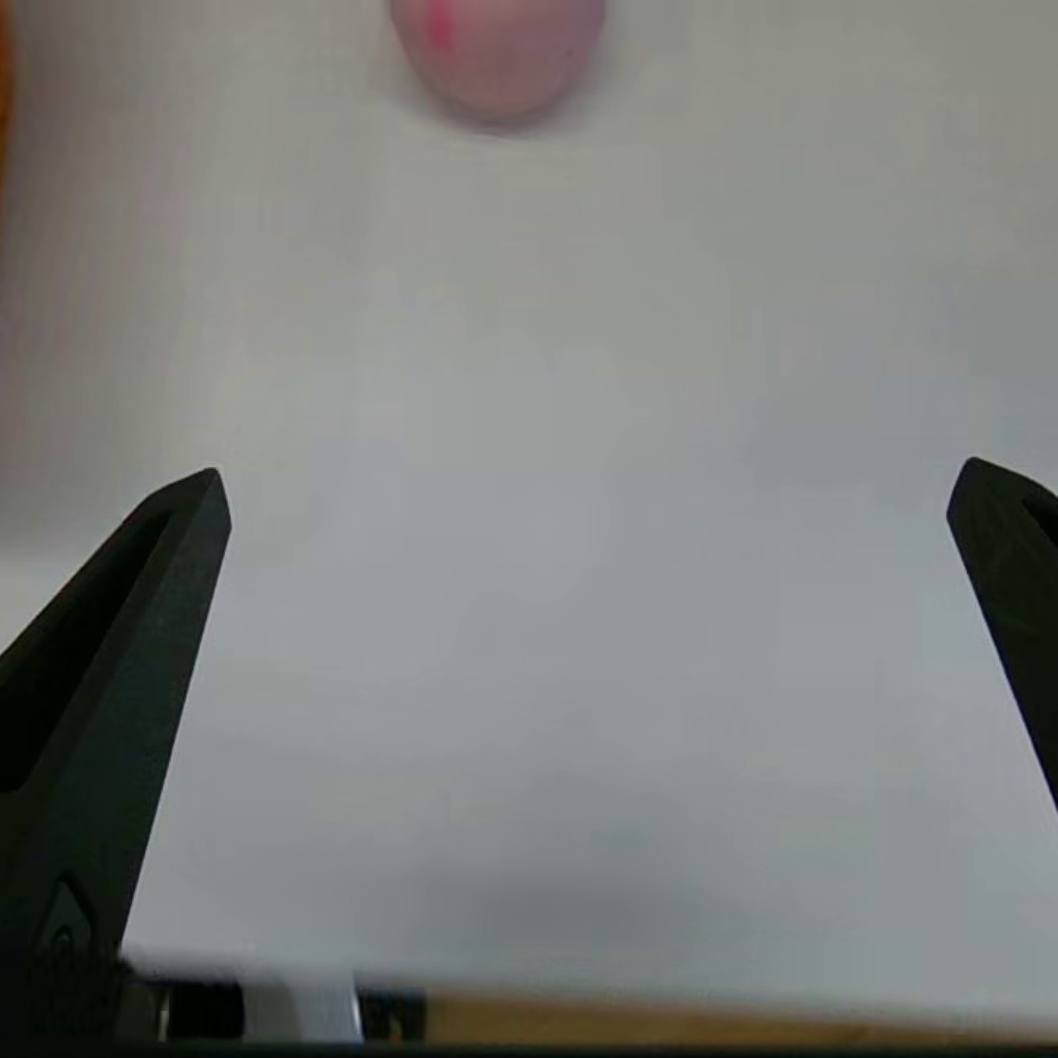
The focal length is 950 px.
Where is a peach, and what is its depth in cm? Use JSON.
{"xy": [500, 52], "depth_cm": 26.8}
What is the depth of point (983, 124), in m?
0.318
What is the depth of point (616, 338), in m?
0.303
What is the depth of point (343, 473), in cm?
29.4
